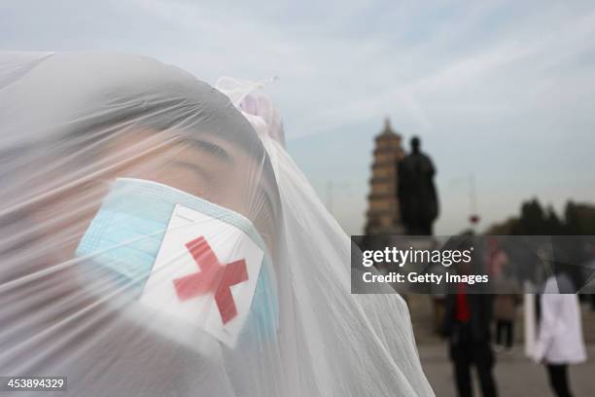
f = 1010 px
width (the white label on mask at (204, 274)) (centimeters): 9.0
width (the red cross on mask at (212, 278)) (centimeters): 6.2
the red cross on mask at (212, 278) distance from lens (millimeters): 727
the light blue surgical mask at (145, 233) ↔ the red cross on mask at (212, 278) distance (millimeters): 58
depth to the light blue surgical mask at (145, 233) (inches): 28.5
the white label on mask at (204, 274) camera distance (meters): 0.725
